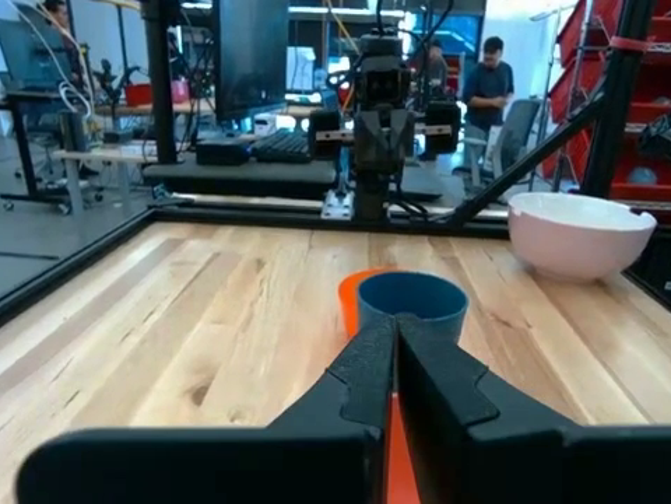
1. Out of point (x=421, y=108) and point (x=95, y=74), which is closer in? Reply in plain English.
That would be point (x=421, y=108).
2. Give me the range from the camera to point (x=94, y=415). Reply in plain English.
0.34 m from the camera.
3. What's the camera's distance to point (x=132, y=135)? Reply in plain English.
Maybe 3.25 m.
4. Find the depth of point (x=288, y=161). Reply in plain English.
It's 1.21 m away.
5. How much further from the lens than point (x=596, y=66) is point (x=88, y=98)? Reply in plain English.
That's about 1.12 m.
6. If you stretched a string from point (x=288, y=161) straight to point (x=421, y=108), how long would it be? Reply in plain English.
Around 0.64 m.
